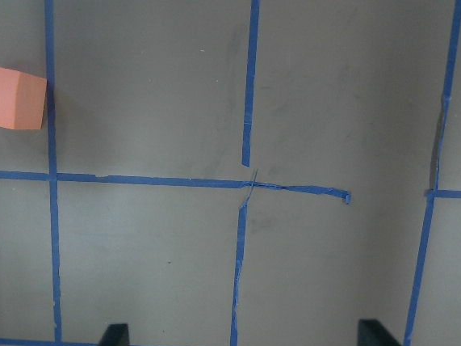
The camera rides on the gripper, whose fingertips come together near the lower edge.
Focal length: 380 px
Question: side-to-side offset of the orange block from fingertips
Answer: 23.8cm to the left

Question: What depth would a depth sensor at the camera report for the orange block?
Answer: 40.1cm

Question: The orange block relative to the end effector axis, up/down, as seen from the wrist camera?
Answer: 13.7cm up

